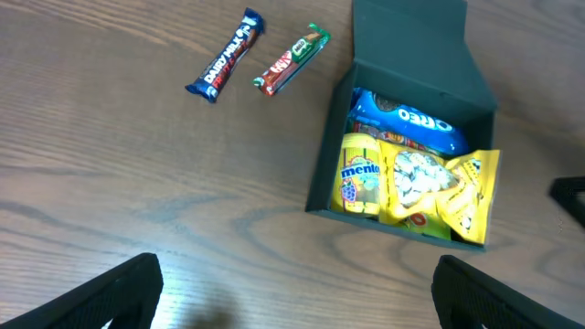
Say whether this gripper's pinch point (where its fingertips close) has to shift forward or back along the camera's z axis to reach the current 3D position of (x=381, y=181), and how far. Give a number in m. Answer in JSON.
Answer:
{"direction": "forward", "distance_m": 0.254}

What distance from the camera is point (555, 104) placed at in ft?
1.653

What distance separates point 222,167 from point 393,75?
0.782ft

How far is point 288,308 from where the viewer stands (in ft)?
1.173

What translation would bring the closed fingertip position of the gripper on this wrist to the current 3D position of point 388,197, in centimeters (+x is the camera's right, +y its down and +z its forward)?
(11.2, 0.5, 25.4)

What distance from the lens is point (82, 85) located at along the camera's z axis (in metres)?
0.360

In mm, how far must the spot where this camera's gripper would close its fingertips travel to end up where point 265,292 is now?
289

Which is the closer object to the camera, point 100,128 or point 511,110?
point 100,128

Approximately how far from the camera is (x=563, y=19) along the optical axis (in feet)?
1.792

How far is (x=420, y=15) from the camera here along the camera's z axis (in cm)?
47.9

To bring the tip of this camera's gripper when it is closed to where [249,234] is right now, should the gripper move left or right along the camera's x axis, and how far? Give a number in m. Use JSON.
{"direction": "left", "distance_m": 0.055}

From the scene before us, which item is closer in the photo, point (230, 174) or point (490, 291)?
point (490, 291)

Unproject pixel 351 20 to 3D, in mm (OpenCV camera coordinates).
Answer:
(87, -222, 454)

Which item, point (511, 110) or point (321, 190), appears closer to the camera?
point (321, 190)

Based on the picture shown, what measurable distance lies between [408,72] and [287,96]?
15.7 centimetres

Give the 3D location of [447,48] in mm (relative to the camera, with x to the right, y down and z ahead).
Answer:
(227, -173, 439)

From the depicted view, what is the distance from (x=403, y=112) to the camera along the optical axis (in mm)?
387

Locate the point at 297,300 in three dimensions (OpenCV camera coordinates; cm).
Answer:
(0.3, 16.5, 36.2)

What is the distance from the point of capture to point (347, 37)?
1.467 ft

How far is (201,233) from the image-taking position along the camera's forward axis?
1.163 feet

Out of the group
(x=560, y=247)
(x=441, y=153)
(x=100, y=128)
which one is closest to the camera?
(x=100, y=128)

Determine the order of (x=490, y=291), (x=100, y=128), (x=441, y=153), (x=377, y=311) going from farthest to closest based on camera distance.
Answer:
1. (x=441, y=153)
2. (x=377, y=311)
3. (x=100, y=128)
4. (x=490, y=291)

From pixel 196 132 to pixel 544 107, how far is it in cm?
56.5

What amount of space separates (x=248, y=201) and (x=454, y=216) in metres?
0.252

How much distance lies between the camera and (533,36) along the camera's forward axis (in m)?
0.524

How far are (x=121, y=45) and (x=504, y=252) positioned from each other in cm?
60.3

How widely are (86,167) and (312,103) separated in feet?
0.954
